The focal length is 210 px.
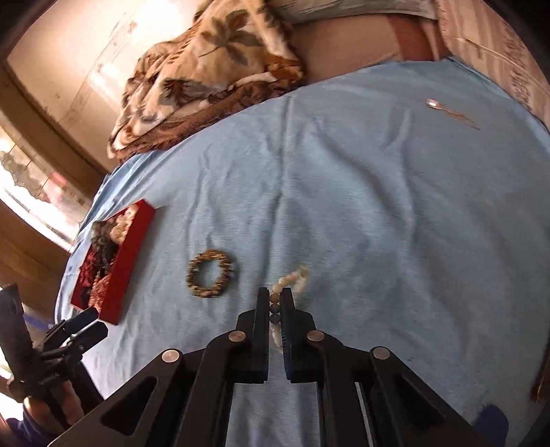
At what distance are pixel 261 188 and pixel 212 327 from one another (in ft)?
0.553

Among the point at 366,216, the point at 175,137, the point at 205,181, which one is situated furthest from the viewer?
the point at 175,137

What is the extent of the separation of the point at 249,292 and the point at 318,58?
50.6cm

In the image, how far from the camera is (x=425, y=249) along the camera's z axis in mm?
133

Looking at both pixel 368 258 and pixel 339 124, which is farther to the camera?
pixel 339 124

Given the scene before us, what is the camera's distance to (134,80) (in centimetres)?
61.8

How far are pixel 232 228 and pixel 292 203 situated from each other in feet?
0.246

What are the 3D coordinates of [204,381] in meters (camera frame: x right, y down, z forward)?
(-0.022, 0.049, 0.051)

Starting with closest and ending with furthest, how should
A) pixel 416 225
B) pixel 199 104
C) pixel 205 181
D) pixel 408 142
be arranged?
pixel 416 225 → pixel 408 142 → pixel 205 181 → pixel 199 104

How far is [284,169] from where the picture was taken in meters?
0.263

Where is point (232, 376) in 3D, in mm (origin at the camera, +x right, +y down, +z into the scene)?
(-16, 56, 63)

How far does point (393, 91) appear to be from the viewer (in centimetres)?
26.3

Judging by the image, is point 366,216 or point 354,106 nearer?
point 366,216

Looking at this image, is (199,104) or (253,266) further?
(199,104)

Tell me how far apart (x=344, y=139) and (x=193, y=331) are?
28.0 centimetres

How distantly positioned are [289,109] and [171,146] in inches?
15.91

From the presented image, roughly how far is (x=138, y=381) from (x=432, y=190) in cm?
23.5

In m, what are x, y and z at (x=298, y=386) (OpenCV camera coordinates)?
(0.018, 0.115, 0.118)

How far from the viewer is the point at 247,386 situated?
0.131m

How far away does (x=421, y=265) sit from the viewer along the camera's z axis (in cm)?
12.8

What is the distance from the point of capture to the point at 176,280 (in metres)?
0.235

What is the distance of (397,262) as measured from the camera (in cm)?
14.0

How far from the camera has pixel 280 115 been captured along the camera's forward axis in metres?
0.357
